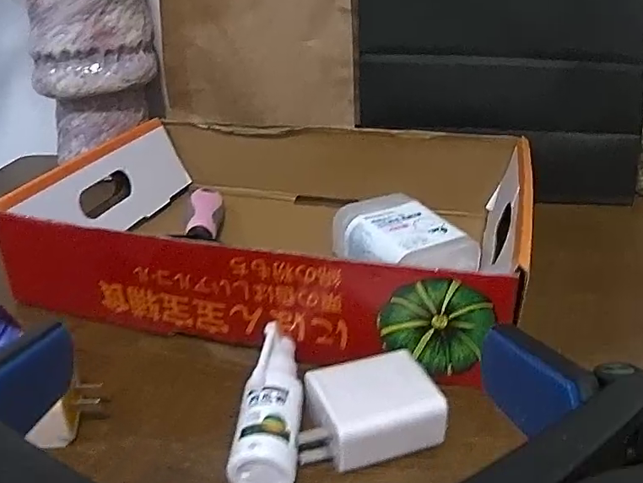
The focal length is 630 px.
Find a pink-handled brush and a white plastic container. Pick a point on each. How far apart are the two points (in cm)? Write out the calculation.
Pink-handled brush: pixel (207, 213), depth ≈ 46.8 cm
White plastic container: pixel (401, 234), depth ≈ 37.2 cm
Difference across the image ≈ 12.7 cm
Depth difference = 46.8 - 37.2 = 9.6 cm
Total distance = sqrt(difference across the image^2 + depth difference^2) = sqrt(12.7^2 + 9.6^2) = 15.9 cm
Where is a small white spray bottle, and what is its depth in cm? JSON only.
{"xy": [267, 424], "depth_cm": 24.6}
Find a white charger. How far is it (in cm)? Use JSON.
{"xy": [375, 411], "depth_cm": 24.8}
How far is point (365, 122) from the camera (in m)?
0.533
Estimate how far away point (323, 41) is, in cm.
55.8
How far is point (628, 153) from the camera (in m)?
0.479
